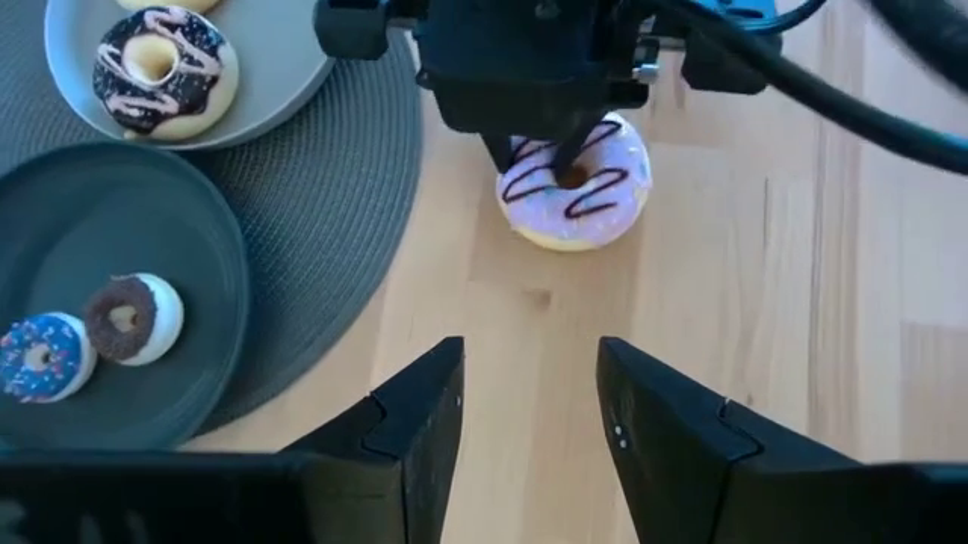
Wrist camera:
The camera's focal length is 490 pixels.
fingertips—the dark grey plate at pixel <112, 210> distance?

about 31 centimeters

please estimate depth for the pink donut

about 26 centimeters

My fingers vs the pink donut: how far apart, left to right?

right: 3 centimeters

